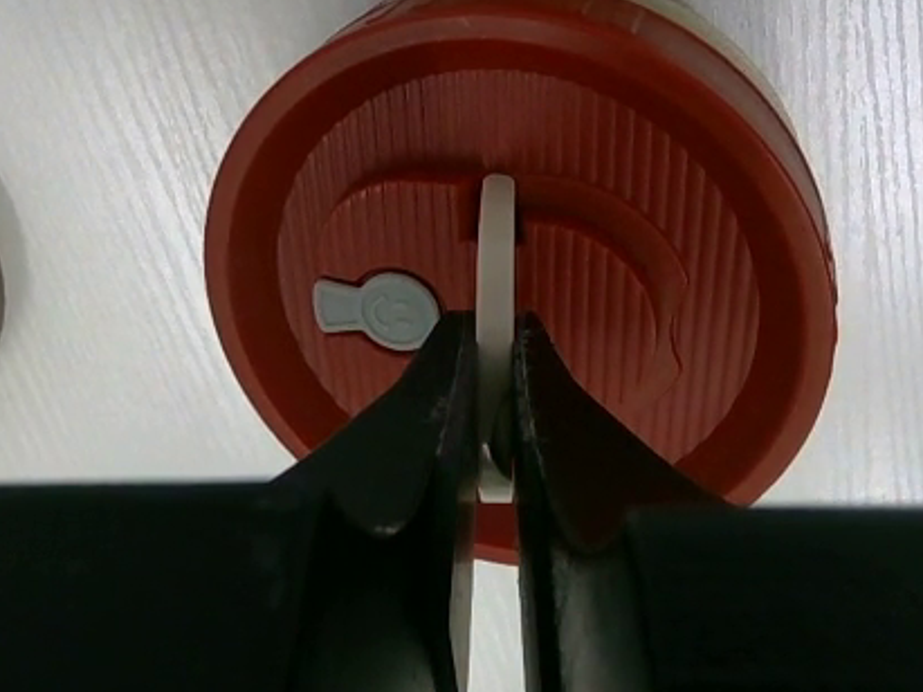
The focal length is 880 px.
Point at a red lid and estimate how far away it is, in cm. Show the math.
Pixel: (677, 270)
Opposite edges: (213, 189), (827, 255)
Span in pixels = √((827 − 213)² + (255 − 189)²) = 618 px
Physical span ≈ 10.2 cm
Depth = focal length × physical span / span in pixels = 880 × 10.2 / 618 = 14.5 cm
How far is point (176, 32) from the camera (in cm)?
21.1
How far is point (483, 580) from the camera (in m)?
0.274
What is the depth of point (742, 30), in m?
0.201
